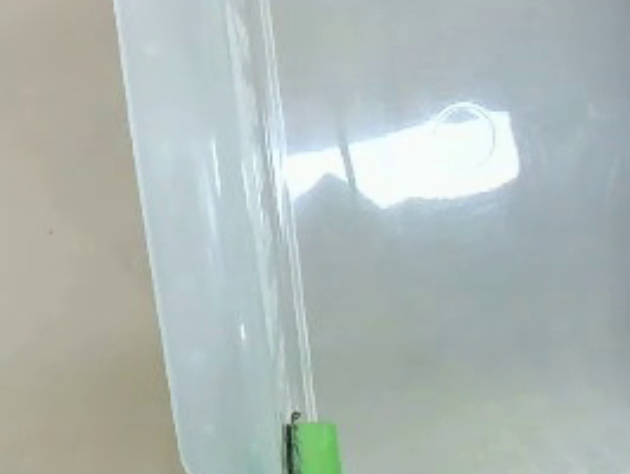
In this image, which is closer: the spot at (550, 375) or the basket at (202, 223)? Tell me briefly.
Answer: The basket at (202, 223).
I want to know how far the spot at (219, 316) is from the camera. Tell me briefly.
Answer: Approximately 4.3 inches.
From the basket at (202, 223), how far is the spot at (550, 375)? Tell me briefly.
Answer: Looks like 5.1 inches.
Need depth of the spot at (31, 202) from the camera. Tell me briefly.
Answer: 8.6 inches from the camera.
